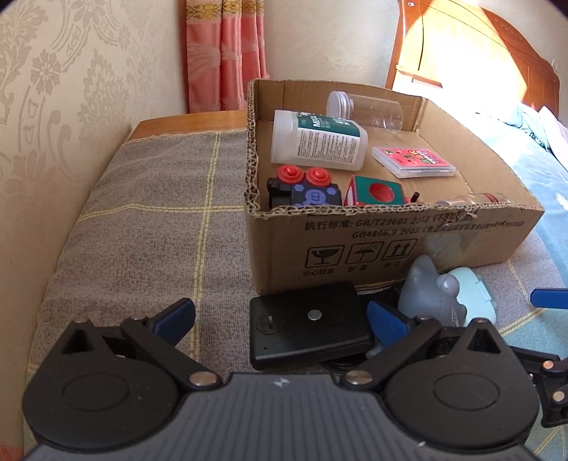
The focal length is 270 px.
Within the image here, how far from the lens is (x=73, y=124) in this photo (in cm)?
19.6

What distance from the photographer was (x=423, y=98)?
0.996ft

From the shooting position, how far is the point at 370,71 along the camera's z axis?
1182 mm

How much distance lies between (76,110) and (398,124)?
384 millimetres

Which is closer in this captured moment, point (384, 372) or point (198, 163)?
point (384, 372)

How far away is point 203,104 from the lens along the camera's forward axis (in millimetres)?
721

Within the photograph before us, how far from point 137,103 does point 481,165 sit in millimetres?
514

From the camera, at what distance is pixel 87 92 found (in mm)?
209

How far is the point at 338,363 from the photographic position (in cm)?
13.2

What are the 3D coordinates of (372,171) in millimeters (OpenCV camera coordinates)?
(92, -66, 247)

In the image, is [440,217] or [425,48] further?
[425,48]

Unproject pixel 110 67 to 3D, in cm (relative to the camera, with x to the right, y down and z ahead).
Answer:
(-23.3, -23.3, 24.8)

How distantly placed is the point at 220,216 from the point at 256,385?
17.9cm

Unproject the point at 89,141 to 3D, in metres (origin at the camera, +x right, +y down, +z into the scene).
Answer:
(-0.225, -0.114, 0.237)

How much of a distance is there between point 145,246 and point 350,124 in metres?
0.21

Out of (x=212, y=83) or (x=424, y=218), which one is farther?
(x=212, y=83)

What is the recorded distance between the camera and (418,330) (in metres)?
0.08

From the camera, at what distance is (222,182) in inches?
9.79

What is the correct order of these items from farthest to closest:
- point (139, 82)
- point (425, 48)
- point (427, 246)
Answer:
1. point (425, 48)
2. point (139, 82)
3. point (427, 246)

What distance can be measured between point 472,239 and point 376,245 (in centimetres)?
8.3

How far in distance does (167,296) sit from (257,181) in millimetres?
102

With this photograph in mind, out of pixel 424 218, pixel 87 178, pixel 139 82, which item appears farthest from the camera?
pixel 139 82

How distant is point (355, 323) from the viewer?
5.16 inches
